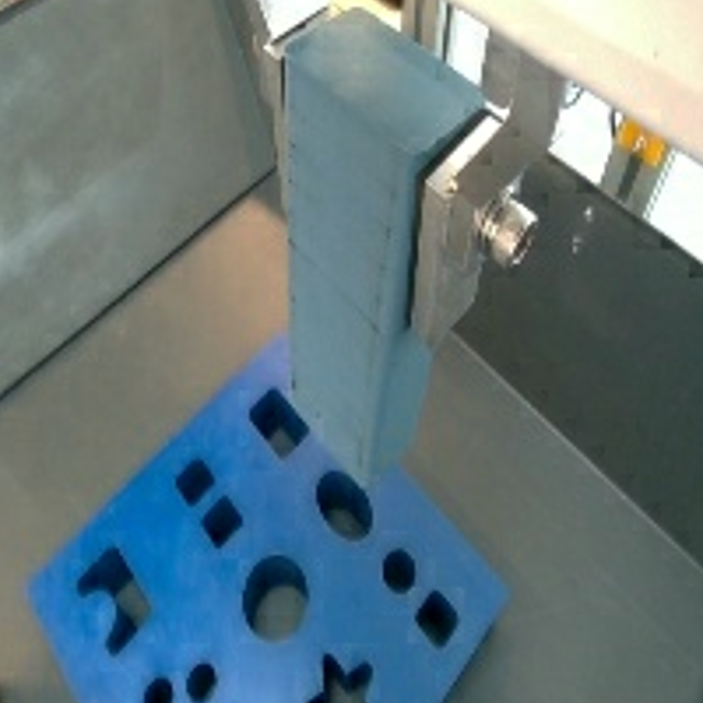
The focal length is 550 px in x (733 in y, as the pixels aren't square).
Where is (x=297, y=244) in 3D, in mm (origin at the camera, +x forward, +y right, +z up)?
(146, -15, 21)

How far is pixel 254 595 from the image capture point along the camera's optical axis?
0.380 meters

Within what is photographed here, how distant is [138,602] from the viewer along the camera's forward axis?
390 mm

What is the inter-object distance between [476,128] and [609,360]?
1.111ft

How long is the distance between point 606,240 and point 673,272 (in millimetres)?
44

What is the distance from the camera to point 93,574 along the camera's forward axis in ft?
1.202

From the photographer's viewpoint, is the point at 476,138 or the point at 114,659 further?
the point at 114,659

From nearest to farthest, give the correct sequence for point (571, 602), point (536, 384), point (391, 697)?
point (391, 697), point (571, 602), point (536, 384)

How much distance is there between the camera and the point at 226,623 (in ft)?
1.135

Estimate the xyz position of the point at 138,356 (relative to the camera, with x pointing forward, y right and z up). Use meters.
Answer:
(0.497, -0.195, -0.004)

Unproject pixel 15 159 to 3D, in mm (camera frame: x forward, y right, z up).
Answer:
(482, -300, 128)

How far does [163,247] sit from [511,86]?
0.490 meters

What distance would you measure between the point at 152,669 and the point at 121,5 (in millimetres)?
455

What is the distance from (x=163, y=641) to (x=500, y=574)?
241mm

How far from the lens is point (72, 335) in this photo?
505 millimetres

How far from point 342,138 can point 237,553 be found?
0.961 ft

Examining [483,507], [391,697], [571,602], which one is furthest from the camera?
[483,507]

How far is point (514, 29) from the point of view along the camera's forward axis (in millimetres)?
85

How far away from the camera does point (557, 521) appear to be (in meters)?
0.429

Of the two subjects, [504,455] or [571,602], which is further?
[504,455]

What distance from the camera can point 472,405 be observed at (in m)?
0.475

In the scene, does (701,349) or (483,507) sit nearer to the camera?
(701,349)

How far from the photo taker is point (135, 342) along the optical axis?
504 millimetres
